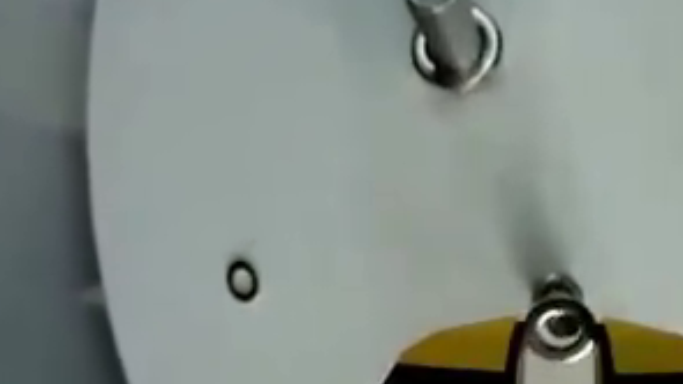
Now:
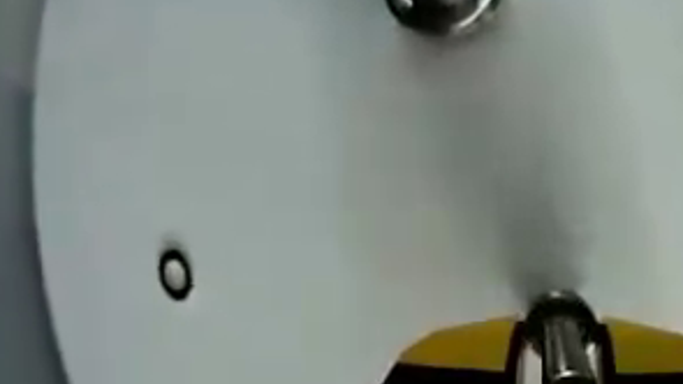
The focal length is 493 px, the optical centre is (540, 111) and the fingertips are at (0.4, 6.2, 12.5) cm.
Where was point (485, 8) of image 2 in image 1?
[488, 68]
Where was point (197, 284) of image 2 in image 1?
[262, 288]
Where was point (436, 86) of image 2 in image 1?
[452, 127]
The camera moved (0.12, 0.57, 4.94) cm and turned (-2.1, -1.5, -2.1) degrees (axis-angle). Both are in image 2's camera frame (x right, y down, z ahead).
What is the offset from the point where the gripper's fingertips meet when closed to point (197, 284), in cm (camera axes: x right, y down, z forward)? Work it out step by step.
Match in image 1: (262, 288)
Lens distortion: too large to triangulate
Depth ≈ 13.4 cm
Right of the camera ≈ -12.0 cm
Down from the camera ≈ 6.1 cm
From the fingertips = (right, down, depth) - fingertips = (-12.0, 6.1, 13.4) - (0.4, 6.2, 12.5) = (-12.4, -0.1, 0.9) cm
Between the fingers? no
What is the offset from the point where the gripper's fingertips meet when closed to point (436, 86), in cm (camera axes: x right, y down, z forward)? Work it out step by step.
Match in image 1: (452, 127)
Lens distortion: small
Corrected for the turn = (452, 127) rotated by (2.1, 1.5, 2.1) degrees = (465, 106)
Parallax in x = 465 - 436 = 29 px
Pixels from centre = 465 - 540 = -75 px
Depth = (focal length * move right - pixels from centre * move ahead) / parallax = (493 * 0.12 - (-75) * 4.94) / 29 = (59.16 - (-370.5)) / 29 = 429.66 / 29 = 14.8 cm
Right of the camera = (x - centre x) * depth / focal length = (436 - 540) * 14.8 / 493 = -3.1 cm
Down from the camera = (y - centre y) * depth / focal length = (86 - 111) * 14.8 / 493 = -0.8 cm
From the fingertips = (right, down, depth) - fingertips = (-3.1, -0.8, 14.8) - (0.4, 6.2, 12.5) = (-3.5, -7.0, 2.3) cm
Between the fingers? no
